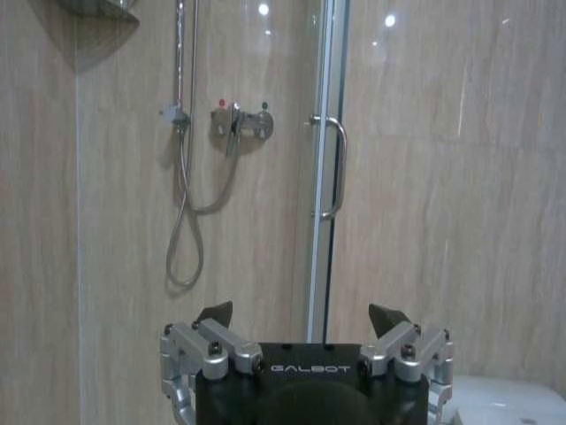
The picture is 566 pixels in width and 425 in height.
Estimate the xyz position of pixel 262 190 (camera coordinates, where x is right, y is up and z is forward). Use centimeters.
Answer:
(-9.2, 6.2, 100.0)

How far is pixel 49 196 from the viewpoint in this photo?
2.899 ft

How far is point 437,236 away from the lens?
1.017 m

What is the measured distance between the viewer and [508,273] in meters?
1.029

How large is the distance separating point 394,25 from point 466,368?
3.133 feet

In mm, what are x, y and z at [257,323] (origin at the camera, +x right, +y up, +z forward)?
(-111, -297, 1038)

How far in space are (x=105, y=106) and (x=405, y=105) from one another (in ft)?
3.356

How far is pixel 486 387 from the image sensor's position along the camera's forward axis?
3.137 feet

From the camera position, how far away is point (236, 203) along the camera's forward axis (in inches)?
39.47

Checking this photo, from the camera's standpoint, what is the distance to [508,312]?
3.412 ft

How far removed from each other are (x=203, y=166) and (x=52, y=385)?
2.408 ft

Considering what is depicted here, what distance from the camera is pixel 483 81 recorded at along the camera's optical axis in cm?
97.4

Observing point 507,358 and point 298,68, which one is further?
point 507,358

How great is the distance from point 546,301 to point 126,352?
1538mm

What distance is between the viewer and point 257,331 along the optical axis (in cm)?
103.9

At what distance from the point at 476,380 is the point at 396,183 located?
0.588m

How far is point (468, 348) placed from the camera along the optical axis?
3.441ft

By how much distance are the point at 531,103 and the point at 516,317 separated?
570 mm

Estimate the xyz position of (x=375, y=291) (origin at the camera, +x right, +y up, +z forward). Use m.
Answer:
(0.313, -0.209, 1.030)

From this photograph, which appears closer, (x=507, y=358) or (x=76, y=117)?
(x=76, y=117)

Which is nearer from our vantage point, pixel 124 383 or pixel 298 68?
pixel 298 68
